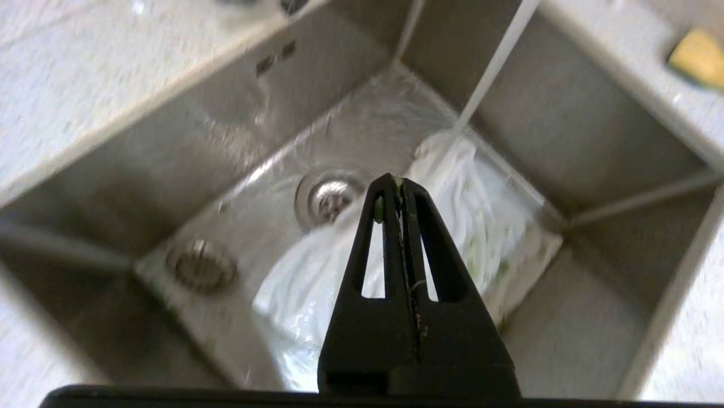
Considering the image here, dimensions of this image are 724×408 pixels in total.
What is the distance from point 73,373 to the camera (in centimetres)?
22.0

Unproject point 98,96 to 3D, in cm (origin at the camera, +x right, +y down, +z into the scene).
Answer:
(-21.3, -8.7, 29.0)

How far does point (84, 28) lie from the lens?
0.998ft

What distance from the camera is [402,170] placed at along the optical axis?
0.57 m

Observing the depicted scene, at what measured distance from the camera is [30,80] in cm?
28.0

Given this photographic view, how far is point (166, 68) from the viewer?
31.1cm

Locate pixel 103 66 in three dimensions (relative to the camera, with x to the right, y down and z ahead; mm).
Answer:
(-216, -114, 300)

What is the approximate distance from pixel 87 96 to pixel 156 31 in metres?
0.08

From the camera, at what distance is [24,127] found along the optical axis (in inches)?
10.52

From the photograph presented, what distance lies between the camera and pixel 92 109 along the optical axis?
0.29m

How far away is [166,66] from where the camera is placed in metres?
0.31

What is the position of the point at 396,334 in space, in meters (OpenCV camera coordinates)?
(0.007, 0.026, 0.074)

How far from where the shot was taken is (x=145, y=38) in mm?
319
